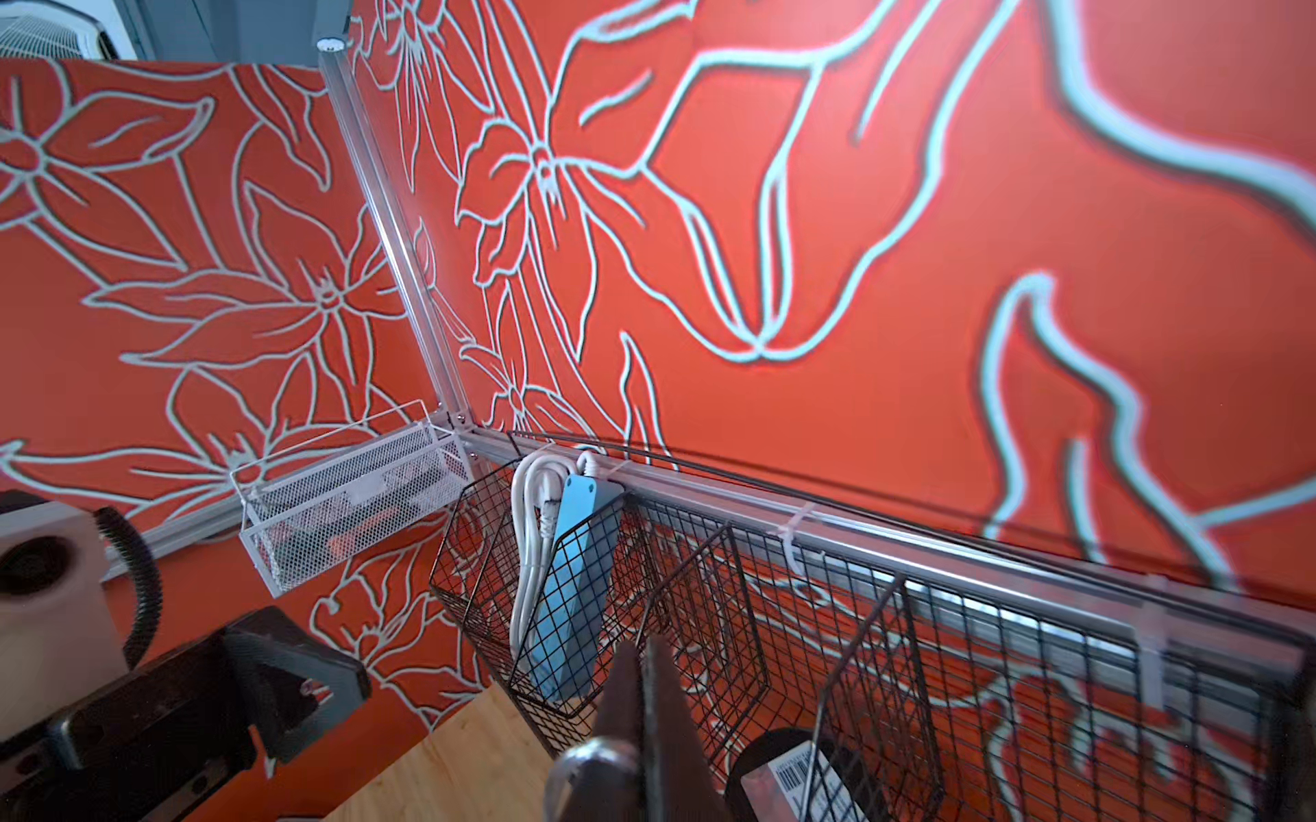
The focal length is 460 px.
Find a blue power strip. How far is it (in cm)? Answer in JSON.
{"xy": [569, 618], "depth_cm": 35.4}
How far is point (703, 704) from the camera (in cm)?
50.4
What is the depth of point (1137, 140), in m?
0.145
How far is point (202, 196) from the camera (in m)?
0.591
